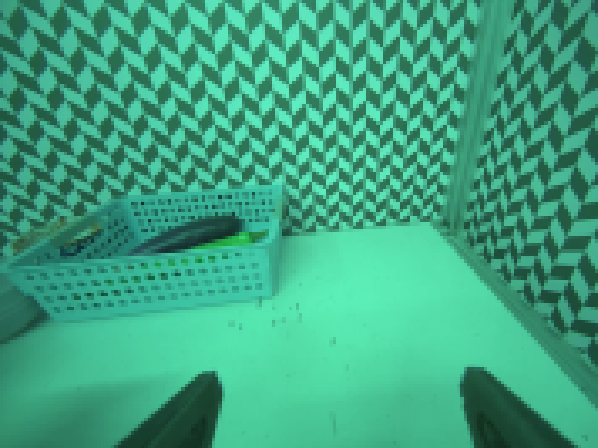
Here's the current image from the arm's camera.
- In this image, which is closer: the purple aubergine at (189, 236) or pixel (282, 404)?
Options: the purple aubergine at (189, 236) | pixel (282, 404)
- pixel (282, 404)
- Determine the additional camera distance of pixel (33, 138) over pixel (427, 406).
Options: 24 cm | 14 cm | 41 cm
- 24 cm
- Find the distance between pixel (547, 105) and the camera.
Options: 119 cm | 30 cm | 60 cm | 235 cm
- 30 cm
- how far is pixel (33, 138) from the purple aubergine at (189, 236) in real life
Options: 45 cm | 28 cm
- 28 cm
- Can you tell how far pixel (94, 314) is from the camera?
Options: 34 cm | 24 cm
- 34 cm
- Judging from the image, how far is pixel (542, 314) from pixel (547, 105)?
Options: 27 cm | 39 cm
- 27 cm
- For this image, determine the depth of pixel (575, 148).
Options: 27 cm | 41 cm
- 27 cm
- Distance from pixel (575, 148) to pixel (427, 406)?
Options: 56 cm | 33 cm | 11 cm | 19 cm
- 33 cm
